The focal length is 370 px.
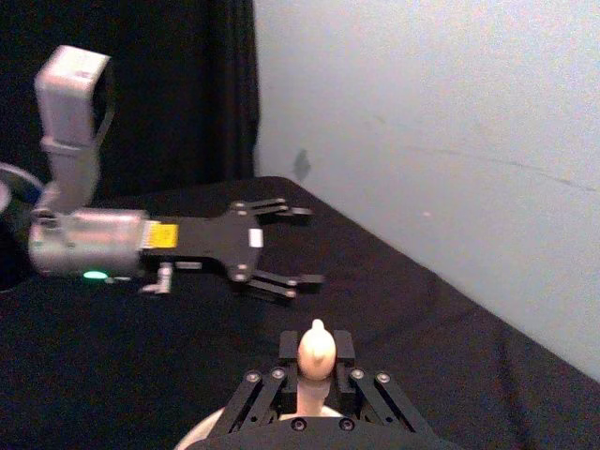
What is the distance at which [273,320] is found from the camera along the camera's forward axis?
417 mm

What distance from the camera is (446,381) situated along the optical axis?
34.9 centimetres

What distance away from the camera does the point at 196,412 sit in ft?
1.014

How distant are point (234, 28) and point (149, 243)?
0.681 meters

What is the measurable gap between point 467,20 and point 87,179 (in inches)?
16.20

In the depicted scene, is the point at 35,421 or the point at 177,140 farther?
the point at 177,140

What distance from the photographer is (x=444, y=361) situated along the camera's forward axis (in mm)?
371

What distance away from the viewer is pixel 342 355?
14.3 cm

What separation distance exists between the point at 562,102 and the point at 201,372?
422mm

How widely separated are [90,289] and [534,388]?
494mm

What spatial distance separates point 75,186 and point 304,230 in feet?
1.345

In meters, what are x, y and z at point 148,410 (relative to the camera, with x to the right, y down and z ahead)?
(-0.126, 0.156, 0.308)

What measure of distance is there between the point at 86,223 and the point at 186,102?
650 mm

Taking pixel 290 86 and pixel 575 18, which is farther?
pixel 290 86

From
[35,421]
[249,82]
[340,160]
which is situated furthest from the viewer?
[249,82]

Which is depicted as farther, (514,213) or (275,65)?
(275,65)

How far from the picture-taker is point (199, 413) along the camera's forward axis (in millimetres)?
308

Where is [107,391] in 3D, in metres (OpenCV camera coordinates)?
(-0.167, 0.146, 0.321)

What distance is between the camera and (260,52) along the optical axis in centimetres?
82.6

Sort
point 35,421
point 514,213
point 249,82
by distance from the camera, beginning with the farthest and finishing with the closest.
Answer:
1. point 249,82
2. point 514,213
3. point 35,421

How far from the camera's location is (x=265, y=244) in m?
0.573

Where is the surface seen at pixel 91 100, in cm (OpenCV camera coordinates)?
(-10.8, -6.5, 19.2)

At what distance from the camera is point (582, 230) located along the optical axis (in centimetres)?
34.9
